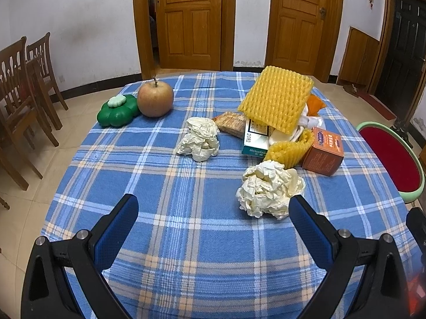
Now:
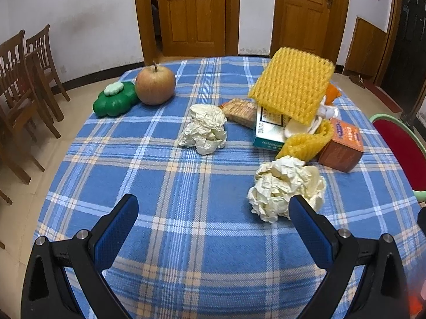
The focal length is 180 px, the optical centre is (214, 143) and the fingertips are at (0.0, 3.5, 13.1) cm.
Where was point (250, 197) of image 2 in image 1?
[238, 195]
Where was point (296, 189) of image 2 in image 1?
[277, 188]
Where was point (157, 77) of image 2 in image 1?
[158, 92]
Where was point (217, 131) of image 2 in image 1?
[211, 140]
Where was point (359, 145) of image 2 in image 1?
[339, 150]
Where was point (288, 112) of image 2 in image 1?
[272, 123]
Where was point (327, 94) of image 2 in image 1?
[310, 106]
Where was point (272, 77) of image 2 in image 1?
[258, 93]
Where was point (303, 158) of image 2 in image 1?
[285, 162]
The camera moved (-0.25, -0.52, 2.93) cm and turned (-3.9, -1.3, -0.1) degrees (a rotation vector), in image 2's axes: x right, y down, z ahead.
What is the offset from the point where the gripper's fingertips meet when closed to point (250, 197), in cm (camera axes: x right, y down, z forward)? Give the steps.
In image 1: (238, 195)
Lens distortion: small
Corrected for the turn = (238, 195) rotated by (3.9, 1.3, 0.1) degrees = (242, 182)
Parallax in y = 182 − 197 = -15 px
Pixels from centre = 182 − 143 = 39 px
Depth = (focal length × move down − pixels from centre × move ahead) ÷ parallax = (180 × (-0.52) − 39 × 2.93) ÷ (-15) = (-93.6 − 114.27) ÷ (-15) = -207.87 ÷ (-15) = 13.9 cm
Right of the camera ≈ 2.9 cm
Down from the camera ≈ 4.4 cm
From the fingertips = (right, down, depth) − fingertips = (2.9, 4.4, 13.9) − (0.0, 3.5, 13.1) = (2.9, 0.9, 0.8) cm
Between the fingers? maybe
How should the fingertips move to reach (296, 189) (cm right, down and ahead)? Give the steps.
In image 1: (277, 188)
Lens distortion: too large to triangulate
Depth ≈ 12.6 cm
Right of the camera ≈ 6.3 cm
Down from the camera ≈ 3.5 cm
From the fingertips = (right, down, depth) − fingertips = (6.3, 3.5, 12.6) − (0.0, 3.5, 13.1) = (6.3, 0.0, -0.5) cm
Between the fingers? no
